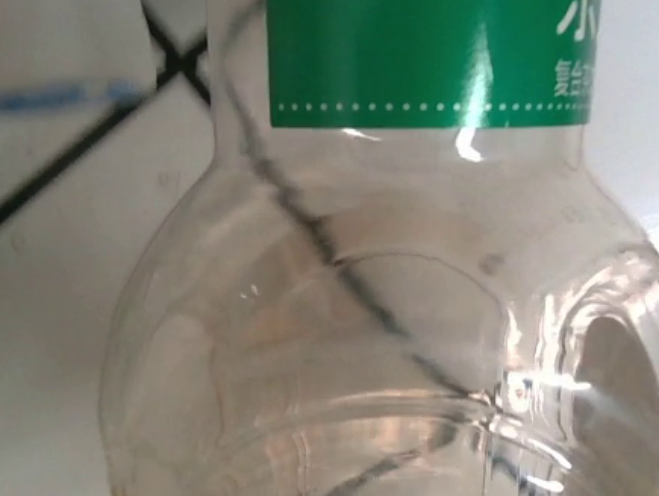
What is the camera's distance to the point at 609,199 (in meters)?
0.131

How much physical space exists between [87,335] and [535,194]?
105 mm

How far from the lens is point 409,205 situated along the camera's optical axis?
0.438ft

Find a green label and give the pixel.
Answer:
(423, 28)

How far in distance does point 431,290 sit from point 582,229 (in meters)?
0.038

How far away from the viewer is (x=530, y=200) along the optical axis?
132mm

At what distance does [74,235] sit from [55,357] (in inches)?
1.10

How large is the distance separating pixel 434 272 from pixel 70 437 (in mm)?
91

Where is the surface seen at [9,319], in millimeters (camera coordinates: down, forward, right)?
(16, 137, -70)

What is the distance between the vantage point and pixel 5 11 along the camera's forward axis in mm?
130

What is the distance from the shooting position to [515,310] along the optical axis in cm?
13.1

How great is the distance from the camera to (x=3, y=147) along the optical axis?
0.435 ft

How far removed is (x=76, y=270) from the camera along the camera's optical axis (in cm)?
13.5

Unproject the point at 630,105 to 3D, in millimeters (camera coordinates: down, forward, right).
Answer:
(-31, 128, 66)

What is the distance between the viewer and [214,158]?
0.132 meters
